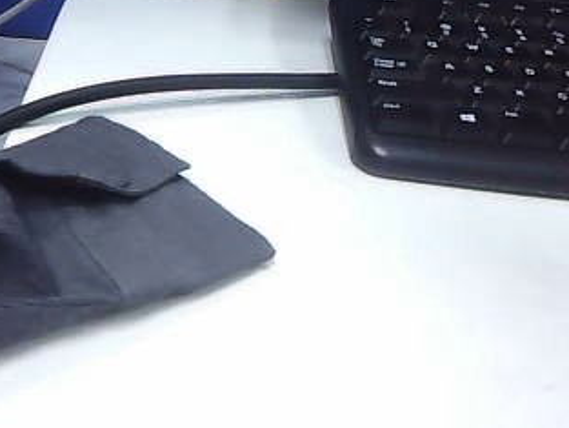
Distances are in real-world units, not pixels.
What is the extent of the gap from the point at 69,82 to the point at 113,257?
156mm

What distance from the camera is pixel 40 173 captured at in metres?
0.267

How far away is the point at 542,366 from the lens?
0.274m

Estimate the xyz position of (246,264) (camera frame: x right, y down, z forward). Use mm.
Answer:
(-13, 18, 288)

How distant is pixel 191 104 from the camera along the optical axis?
1.281 feet

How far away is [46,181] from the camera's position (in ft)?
0.897

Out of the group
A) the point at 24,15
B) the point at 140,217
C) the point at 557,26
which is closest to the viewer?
the point at 140,217

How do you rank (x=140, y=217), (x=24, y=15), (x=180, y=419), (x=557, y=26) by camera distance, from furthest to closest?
(x=24, y=15)
(x=557, y=26)
(x=140, y=217)
(x=180, y=419)

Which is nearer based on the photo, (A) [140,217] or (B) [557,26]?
(A) [140,217]

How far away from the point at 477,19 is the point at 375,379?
0.798 ft

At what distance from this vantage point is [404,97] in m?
0.373

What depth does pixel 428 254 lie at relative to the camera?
315 millimetres

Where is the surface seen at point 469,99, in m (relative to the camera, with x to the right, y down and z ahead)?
(0.083, -0.052, 0.377)

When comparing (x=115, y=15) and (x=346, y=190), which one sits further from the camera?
(x=115, y=15)

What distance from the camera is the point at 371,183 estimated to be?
0.352 meters

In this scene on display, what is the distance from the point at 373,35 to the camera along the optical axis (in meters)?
0.412

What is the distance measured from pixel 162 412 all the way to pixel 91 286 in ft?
0.153

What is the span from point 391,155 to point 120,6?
0.221 m

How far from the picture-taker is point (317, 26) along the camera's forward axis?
0.495m

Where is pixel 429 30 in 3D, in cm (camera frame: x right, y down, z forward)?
(7.4, -9.4, 42.1)

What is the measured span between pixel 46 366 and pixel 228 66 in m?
0.229

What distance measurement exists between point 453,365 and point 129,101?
0.652ft

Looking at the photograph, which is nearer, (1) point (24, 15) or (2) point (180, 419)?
(2) point (180, 419)
